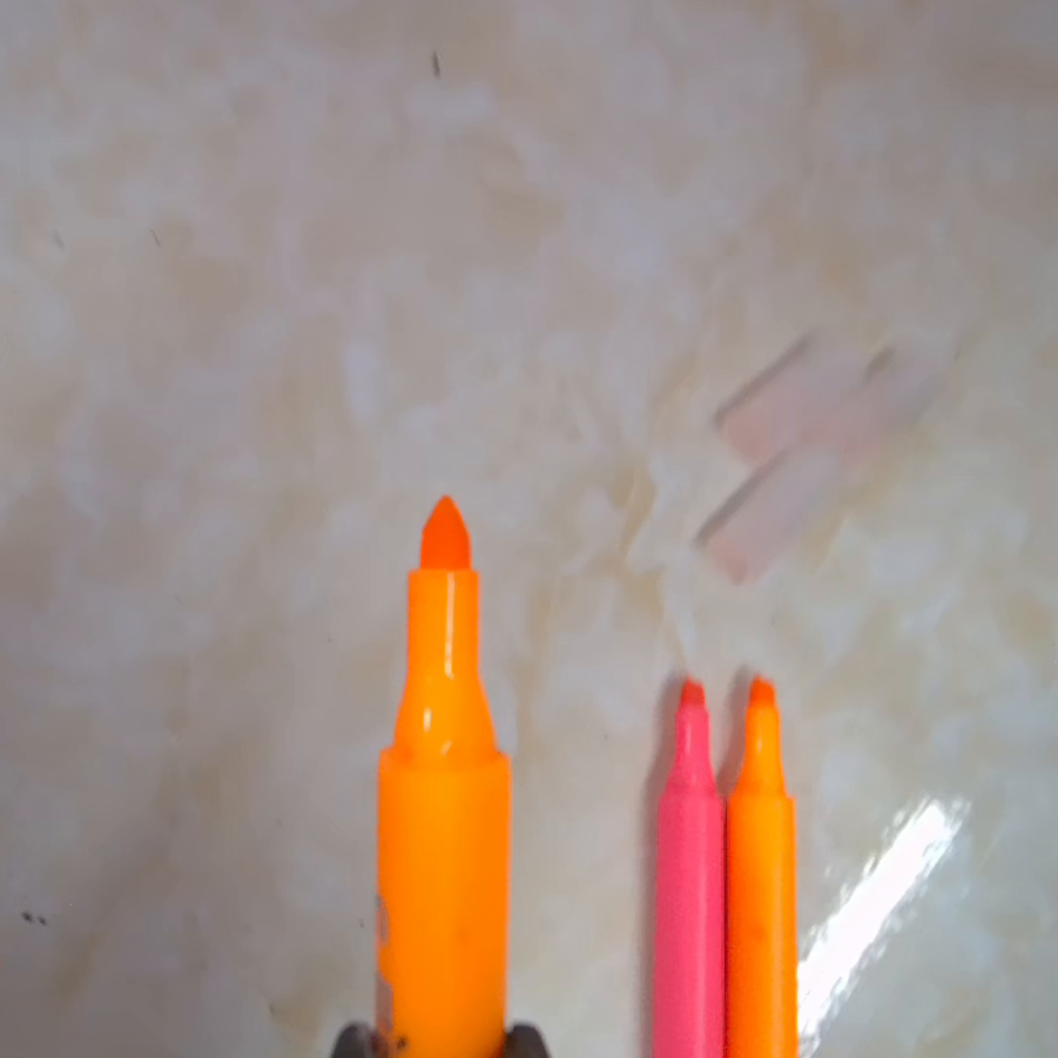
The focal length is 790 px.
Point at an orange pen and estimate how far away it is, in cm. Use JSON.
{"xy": [444, 772], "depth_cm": 8.2}
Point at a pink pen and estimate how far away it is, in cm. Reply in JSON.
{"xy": [687, 942], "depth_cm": 18.1}
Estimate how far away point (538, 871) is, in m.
0.20
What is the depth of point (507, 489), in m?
0.21
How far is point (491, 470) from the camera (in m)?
0.22
